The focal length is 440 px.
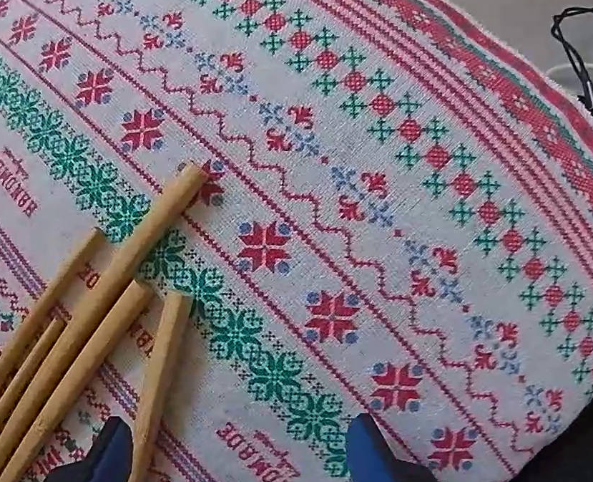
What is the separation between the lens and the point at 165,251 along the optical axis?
0.447ft

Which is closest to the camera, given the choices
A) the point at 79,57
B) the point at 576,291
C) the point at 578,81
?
the point at 576,291

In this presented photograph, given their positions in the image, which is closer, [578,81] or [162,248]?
[162,248]

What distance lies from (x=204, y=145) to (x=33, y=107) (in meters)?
0.08

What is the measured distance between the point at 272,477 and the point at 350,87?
4.95 inches

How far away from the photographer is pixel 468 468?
121 millimetres

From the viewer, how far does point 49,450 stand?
0.14 meters

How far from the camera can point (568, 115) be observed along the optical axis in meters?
0.14

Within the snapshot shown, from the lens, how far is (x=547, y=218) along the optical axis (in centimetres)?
12.4

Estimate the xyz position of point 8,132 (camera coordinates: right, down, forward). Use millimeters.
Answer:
(-112, -49, 146)

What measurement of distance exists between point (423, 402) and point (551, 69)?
16.61 inches

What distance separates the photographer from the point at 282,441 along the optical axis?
0.419 ft

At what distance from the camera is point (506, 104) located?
0.13m

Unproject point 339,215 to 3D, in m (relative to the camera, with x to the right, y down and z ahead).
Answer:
(0.013, -0.008, 0.131)

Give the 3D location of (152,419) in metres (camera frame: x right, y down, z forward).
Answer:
(-0.045, 0.056, 0.127)

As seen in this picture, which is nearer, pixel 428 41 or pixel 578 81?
pixel 428 41

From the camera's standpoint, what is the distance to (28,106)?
146 millimetres

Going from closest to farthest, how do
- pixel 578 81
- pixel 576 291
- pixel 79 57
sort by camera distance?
1. pixel 576 291
2. pixel 79 57
3. pixel 578 81

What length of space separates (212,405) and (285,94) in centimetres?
10.1

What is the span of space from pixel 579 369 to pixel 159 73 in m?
0.17

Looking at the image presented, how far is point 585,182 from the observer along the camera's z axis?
0.13 m

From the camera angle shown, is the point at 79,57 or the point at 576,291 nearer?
the point at 576,291

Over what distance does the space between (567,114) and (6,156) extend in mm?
216
